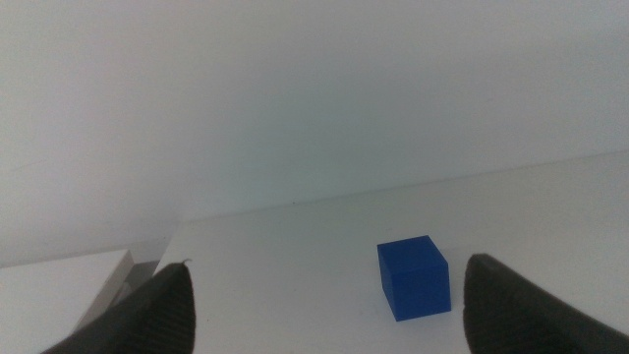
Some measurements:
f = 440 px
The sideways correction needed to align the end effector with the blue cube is 81 millimeters right.
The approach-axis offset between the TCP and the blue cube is 227 millimeters.
